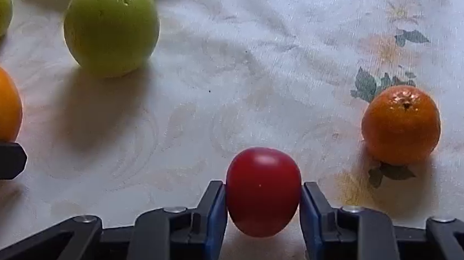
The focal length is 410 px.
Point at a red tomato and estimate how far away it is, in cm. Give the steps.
Position in the image: (263, 199)
Edge pixels: (263, 147), (263, 238)
Size in pixels = 238 − 147 = 91 px
Real size ≈ 3.1 cm
Depth = focal length × real size / size in pixels = 410 × 3.1 / 91 = 14.0 cm
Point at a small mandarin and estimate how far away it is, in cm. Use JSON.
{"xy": [401, 123], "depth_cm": 16.8}
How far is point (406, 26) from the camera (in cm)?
24.6
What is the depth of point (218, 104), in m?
0.207
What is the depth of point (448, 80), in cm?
21.4
